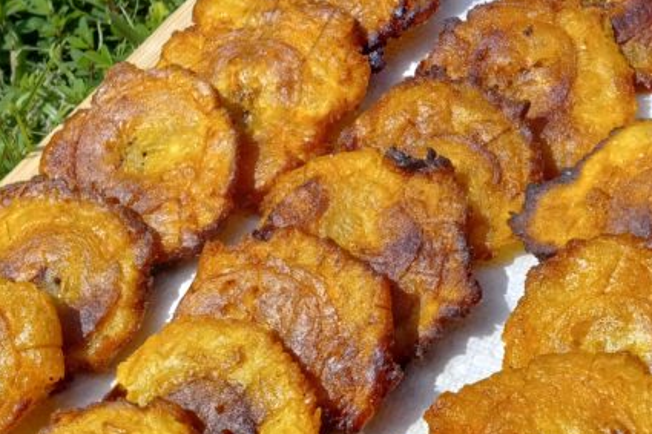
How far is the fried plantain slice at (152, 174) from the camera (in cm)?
31.6
